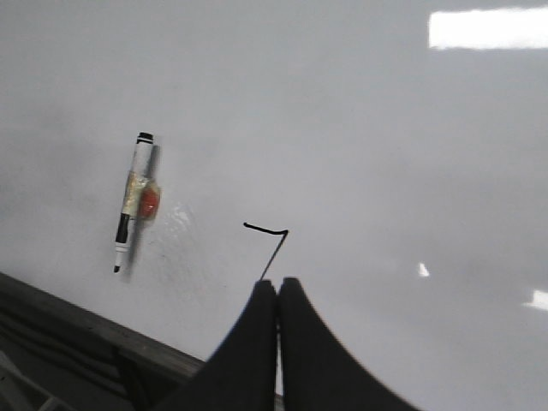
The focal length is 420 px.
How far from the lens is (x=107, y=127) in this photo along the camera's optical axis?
45.2 centimetres

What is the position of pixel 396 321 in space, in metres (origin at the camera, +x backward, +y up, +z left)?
(-0.312, -0.092, -0.088)

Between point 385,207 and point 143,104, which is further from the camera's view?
point 143,104

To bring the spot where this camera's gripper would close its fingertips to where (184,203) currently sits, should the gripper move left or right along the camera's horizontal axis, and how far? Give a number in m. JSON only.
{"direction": "left", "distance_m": 0.091}

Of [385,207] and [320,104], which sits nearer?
[385,207]

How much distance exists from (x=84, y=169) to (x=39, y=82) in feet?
0.442

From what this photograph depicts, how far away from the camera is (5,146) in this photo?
52.1cm

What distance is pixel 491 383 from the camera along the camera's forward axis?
28.1 cm

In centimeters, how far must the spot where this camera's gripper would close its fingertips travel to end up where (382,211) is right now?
22.2

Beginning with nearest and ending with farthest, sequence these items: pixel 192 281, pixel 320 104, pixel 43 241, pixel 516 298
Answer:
pixel 516 298, pixel 320 104, pixel 192 281, pixel 43 241

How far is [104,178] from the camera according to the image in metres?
0.449

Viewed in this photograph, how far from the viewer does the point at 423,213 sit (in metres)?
0.310

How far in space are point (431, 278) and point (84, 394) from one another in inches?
26.51

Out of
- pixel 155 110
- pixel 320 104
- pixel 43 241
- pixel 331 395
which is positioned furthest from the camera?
pixel 43 241

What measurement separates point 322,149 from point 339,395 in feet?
0.967

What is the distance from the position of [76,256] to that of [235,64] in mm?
269

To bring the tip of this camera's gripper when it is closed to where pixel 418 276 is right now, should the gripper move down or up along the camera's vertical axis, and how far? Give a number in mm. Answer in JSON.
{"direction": "down", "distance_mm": 27}

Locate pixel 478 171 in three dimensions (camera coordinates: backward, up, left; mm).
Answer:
(-297, 18, -141)

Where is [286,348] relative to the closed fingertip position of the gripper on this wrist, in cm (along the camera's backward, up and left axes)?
(3.4, 0.2, -0.1)

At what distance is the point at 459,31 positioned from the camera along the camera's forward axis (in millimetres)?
310

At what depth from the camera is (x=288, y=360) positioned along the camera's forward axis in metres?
0.079

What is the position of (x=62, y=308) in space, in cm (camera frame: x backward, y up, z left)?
(-46.0, -12.2, 23.4)

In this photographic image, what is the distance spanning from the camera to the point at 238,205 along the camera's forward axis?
38.0 centimetres

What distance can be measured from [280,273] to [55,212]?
0.286 meters

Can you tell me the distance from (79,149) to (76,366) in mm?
385

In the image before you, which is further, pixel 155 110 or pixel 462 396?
pixel 155 110

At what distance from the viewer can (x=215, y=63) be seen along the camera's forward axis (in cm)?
40.2
